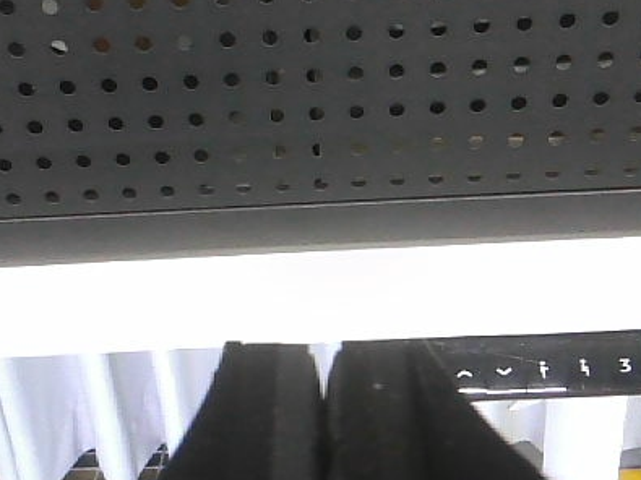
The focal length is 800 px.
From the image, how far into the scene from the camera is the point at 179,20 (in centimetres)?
29.3

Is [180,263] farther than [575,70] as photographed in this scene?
Yes

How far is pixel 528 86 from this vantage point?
1.005 ft

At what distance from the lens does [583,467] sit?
72.1 cm

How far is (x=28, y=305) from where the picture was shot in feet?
1.10

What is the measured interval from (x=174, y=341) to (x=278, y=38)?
0.423 feet

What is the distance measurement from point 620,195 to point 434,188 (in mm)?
76

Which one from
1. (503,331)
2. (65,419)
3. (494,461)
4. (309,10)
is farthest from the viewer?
(65,419)

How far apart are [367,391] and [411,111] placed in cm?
23.0

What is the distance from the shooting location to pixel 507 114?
31.2cm

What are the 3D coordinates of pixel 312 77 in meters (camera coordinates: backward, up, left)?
(-0.308, 0.064, 0.003)

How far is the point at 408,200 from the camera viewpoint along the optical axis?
333mm

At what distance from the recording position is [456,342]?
0.34m

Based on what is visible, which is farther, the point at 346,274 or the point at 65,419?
the point at 65,419

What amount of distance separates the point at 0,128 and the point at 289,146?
115 mm

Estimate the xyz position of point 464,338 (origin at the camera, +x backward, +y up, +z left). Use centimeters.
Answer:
(-33.8, -4.1, -6.0)

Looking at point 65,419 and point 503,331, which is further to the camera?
point 65,419

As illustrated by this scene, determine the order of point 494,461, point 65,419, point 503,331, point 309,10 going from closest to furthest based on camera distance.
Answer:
point 494,461, point 309,10, point 503,331, point 65,419

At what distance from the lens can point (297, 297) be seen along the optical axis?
33.1cm

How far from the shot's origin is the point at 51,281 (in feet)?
1.10

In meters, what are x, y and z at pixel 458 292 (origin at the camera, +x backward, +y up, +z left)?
(-0.326, -0.021, -0.056)

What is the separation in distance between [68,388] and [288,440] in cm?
126.3

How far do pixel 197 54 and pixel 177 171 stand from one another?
0.05 meters
